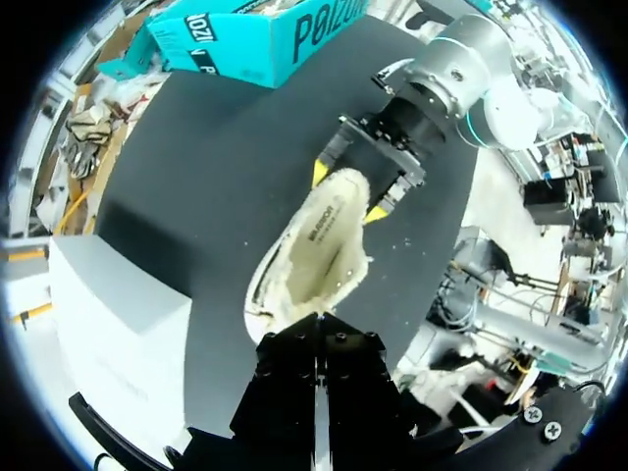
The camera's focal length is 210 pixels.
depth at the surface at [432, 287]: 0.334 m
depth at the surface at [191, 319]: 0.268 m
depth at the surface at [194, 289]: 0.269 m
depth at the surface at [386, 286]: 0.318 m
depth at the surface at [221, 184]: 0.270 m
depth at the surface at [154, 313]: 0.194 m
